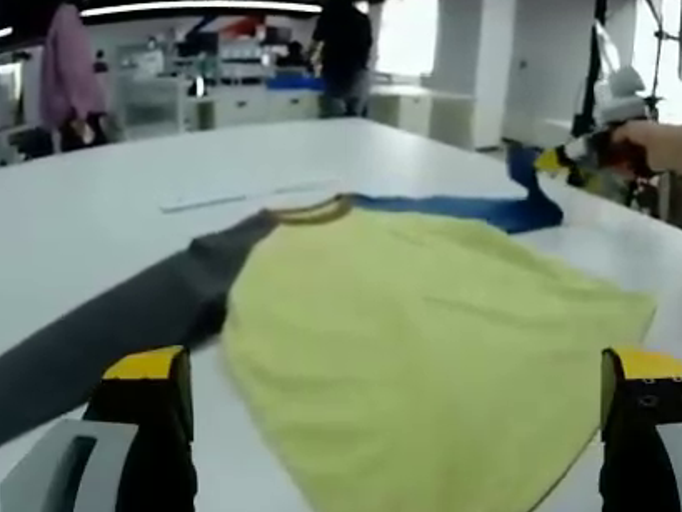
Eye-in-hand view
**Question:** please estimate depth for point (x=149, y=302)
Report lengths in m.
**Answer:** Maybe 0.294 m.

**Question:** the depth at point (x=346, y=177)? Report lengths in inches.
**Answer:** The camera is 24.7 in from point (x=346, y=177).

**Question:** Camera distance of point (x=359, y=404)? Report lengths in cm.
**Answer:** It's 21.2 cm away.

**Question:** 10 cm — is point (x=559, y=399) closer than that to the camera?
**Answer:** Nope

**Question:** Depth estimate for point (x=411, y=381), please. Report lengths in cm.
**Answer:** It's 22.8 cm away.

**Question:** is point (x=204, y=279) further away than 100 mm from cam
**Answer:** Yep

